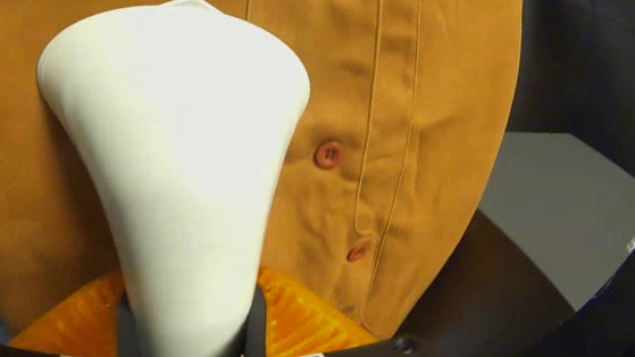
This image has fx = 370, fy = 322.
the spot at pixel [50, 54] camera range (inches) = 4
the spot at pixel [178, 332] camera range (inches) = 4
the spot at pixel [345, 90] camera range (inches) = 7
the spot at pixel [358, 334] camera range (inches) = 4
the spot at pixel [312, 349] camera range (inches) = 4
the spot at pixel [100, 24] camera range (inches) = 4
